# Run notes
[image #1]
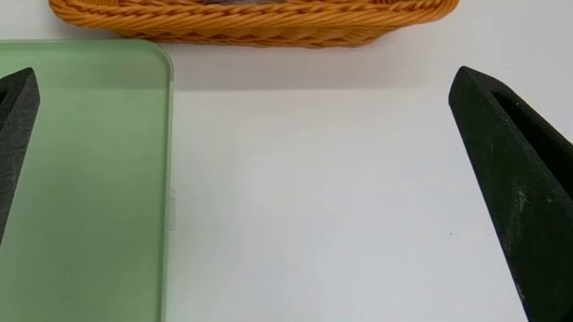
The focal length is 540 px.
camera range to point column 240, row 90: 444 millimeters.
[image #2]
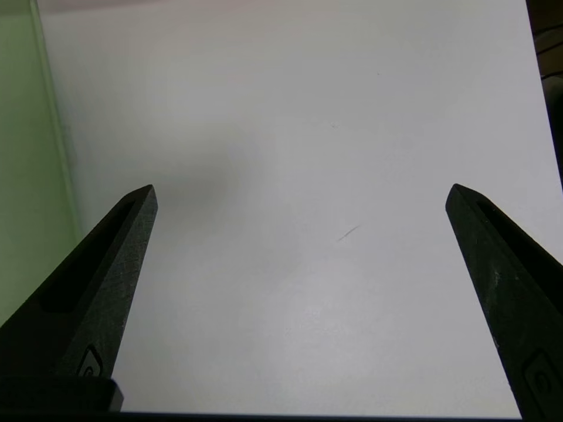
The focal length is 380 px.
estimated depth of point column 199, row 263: 286 millimeters.
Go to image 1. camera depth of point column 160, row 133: 420 millimeters.
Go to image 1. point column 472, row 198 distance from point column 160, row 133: 238 millimeters.
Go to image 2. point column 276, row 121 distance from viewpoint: 302 millimeters.
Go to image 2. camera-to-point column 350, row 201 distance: 309 millimeters.
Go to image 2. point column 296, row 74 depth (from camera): 308 millimeters.
